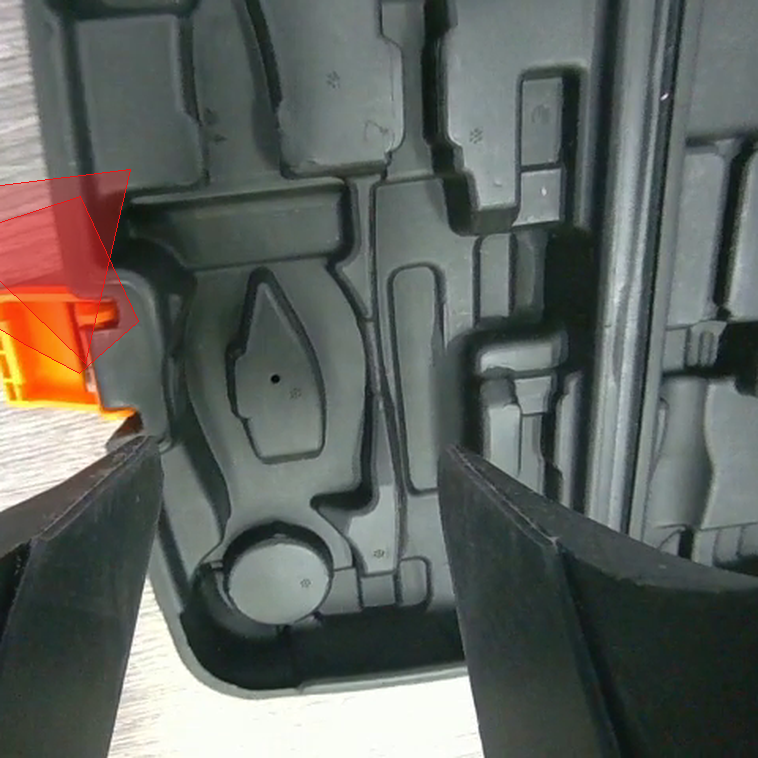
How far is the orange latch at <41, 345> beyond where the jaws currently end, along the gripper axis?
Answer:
1.9 inches
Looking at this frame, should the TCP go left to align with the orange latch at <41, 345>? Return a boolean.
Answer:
true
